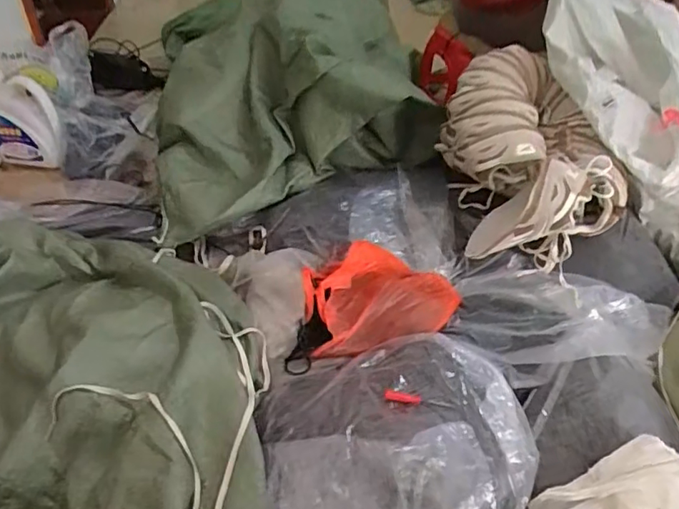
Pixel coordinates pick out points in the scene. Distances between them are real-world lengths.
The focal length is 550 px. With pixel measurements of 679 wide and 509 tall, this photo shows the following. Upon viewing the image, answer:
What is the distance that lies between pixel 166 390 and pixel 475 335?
51.6cm

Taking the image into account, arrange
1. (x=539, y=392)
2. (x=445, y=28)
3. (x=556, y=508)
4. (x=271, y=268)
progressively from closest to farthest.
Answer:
(x=556, y=508) → (x=539, y=392) → (x=271, y=268) → (x=445, y=28)

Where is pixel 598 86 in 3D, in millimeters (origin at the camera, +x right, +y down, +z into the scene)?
(460, -298, 969)

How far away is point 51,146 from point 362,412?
1126mm

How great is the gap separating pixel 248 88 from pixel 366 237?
464mm

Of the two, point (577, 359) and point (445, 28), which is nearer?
point (577, 359)

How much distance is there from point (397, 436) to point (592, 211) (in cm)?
59.4

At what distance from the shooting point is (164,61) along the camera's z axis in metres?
1.784

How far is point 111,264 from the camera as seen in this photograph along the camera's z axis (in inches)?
36.60

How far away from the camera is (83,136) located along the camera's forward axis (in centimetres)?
139.8

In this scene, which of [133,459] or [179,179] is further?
[179,179]

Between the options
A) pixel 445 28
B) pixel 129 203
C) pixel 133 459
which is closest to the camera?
pixel 133 459

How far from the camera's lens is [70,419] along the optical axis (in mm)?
694

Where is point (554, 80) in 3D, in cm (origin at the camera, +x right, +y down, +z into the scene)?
(44.8, -36.2, 113.5)

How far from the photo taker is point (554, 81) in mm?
1141

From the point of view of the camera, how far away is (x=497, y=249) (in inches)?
37.06

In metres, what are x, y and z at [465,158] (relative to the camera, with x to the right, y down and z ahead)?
(0.233, -0.178, 1.008)

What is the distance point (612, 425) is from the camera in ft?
2.606

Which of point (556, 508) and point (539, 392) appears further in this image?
point (539, 392)

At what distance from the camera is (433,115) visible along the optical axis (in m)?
1.146

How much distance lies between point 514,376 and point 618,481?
0.210m

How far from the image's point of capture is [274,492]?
64.4 centimetres

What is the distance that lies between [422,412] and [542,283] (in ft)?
1.290
